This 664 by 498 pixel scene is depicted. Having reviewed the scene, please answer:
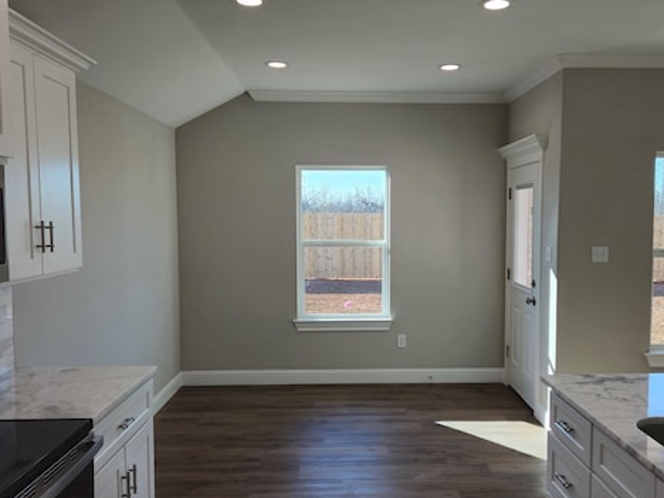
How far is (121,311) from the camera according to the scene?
4.05m

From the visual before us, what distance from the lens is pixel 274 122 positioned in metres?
5.38

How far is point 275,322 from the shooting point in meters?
5.46

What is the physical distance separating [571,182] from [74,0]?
122 inches

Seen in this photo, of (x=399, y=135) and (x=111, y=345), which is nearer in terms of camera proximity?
(x=111, y=345)

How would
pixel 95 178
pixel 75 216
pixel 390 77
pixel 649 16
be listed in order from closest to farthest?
pixel 75 216, pixel 649 16, pixel 95 178, pixel 390 77

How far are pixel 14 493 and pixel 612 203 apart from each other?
378 cm

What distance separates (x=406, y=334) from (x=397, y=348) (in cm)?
16

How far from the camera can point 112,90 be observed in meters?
3.84

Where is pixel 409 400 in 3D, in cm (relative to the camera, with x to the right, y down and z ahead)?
(66, 129, 491)

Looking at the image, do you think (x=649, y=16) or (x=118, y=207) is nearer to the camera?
(x=649, y=16)

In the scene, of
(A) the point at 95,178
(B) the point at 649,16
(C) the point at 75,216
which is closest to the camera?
(C) the point at 75,216

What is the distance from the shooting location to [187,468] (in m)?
3.65

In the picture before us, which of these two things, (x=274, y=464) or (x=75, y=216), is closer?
(x=75, y=216)

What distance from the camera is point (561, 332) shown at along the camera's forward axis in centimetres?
402

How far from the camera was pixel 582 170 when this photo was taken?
13.0 feet

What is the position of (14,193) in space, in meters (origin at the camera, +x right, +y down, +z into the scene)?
(-1.12, -0.19, 2.16)

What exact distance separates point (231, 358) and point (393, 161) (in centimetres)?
236

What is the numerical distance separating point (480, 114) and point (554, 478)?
371 centimetres

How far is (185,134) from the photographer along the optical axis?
213 inches

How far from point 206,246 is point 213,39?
223 centimetres

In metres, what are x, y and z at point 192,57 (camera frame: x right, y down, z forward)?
(-0.89, -1.23, 3.88)

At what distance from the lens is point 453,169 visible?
5.34 meters
